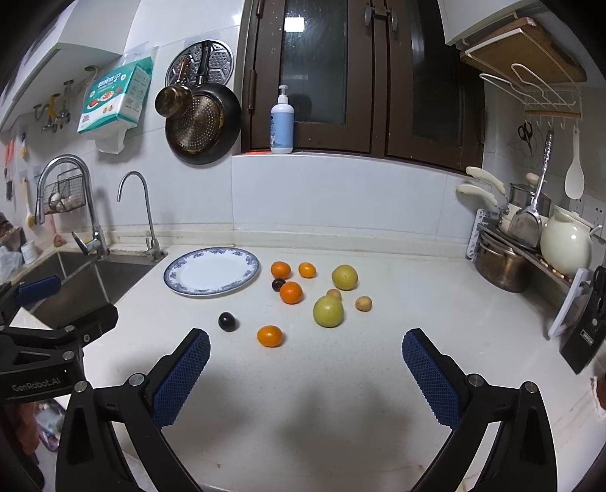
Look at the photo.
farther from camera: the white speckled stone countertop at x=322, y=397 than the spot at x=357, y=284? no
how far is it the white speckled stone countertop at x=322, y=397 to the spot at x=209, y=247 51.3 cm
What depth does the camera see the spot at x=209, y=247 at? 61.1 cm
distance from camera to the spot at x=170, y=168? 53.5 cm
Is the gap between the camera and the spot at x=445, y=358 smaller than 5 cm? no
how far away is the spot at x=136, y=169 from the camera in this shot 53.0 cm
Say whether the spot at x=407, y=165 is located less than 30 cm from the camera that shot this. no
